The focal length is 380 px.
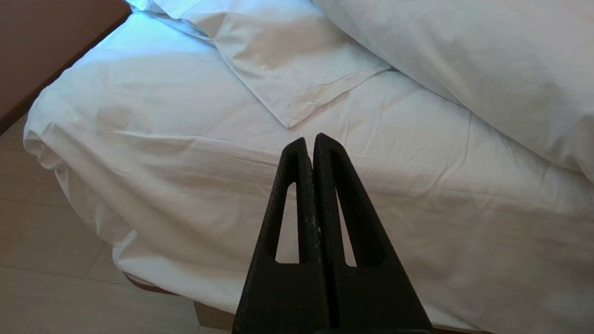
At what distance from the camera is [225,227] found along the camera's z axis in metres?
0.478

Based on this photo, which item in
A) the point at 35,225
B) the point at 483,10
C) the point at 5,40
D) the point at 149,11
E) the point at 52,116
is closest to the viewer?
the point at 483,10

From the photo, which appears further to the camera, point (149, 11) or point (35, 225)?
point (35, 225)

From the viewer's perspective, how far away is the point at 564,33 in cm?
37.6

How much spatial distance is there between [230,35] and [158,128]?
0.154 m

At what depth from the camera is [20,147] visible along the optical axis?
46.21 inches

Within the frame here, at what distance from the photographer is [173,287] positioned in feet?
1.791

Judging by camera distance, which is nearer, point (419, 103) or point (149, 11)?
point (419, 103)

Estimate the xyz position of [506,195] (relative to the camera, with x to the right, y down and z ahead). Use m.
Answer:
(0.222, 0.030, 0.412)

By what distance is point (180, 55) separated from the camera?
0.517 m

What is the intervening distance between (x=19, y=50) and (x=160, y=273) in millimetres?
1231

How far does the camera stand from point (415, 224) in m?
0.447

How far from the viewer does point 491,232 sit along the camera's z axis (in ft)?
1.427

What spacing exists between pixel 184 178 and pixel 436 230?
305 mm

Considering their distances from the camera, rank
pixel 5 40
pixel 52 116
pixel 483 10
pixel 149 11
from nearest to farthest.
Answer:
pixel 483 10
pixel 52 116
pixel 149 11
pixel 5 40

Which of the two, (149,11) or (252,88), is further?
(149,11)

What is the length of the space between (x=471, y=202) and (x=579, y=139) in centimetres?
11.3

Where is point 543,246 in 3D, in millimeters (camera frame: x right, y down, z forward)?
(278, 90, 438)

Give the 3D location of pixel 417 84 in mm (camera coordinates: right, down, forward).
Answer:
(150, -104, 479)

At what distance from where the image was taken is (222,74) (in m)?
0.483

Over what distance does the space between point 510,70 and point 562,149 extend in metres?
0.091

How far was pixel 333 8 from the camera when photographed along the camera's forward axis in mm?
501

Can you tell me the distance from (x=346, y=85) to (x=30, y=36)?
55.09 inches
